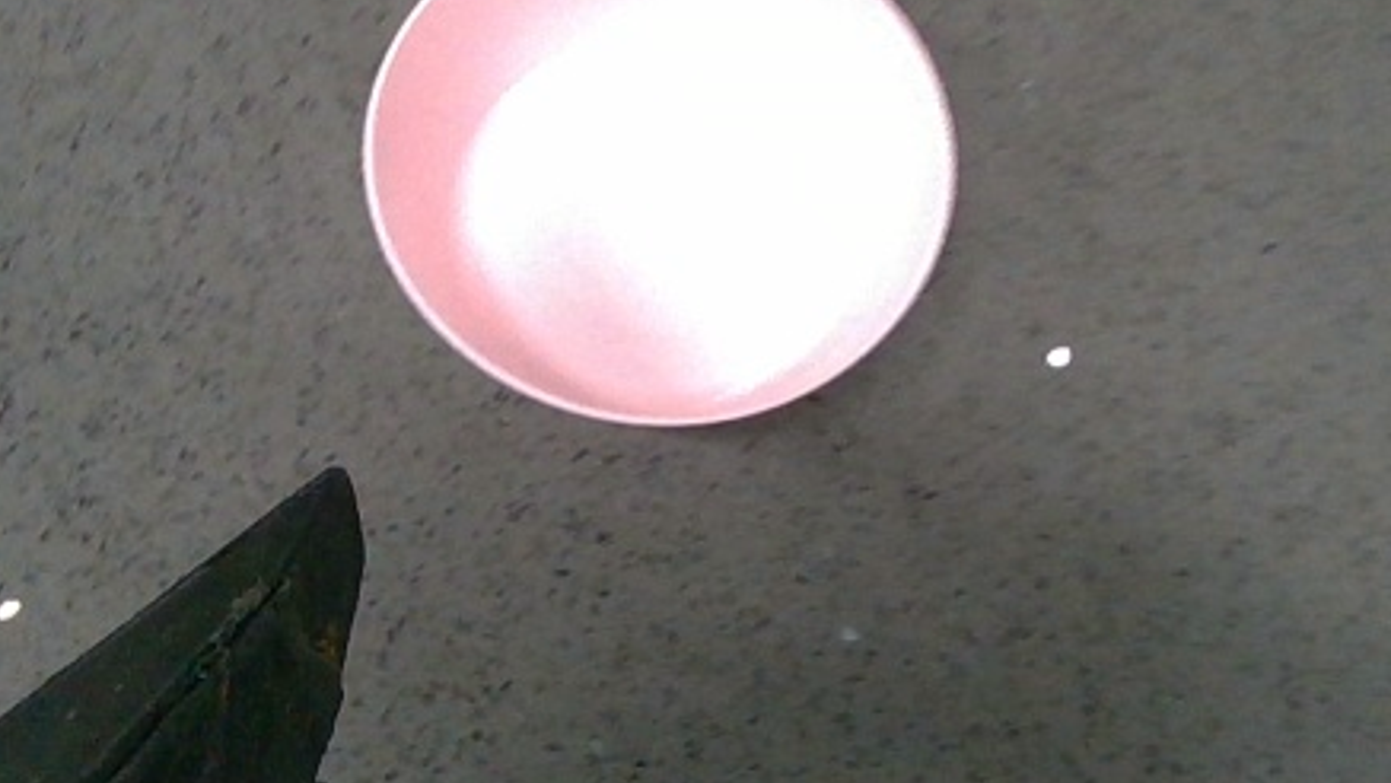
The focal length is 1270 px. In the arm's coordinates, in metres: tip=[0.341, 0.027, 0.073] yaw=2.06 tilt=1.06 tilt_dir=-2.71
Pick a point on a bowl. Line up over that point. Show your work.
Bowl: at (660, 125)
Going straight down, the gripper lands at: (693, 775)
Gap right in the picture ~ -0.015 m
Gap up in the picture ~ 0.144 m
Picture right, in the arm's axes = (cos(yaw), sin(yaw)) = (cos(2.06), sin(2.06)) = (-0.470, 0.883)
Picture up, in the arm's axes = (-sin(yaw), cos(yaw)) = (-0.883, -0.470)
Move = gap right * picture right + gap up * picture up = -0.015 * (-0.470, 0.883) + 0.144 * (-0.883, -0.470) = (-0.120, -0.081) m
Goal = tip + move = (0.341, 0.027) + (-0.120, -0.081) = (0.221, -0.054) m
Length of the move = sqrt((-0.120)**2 + (-0.081)**2) = 0.145 m
Already lined up (within 0.02 m)? 0.145 >= 0.02, so no
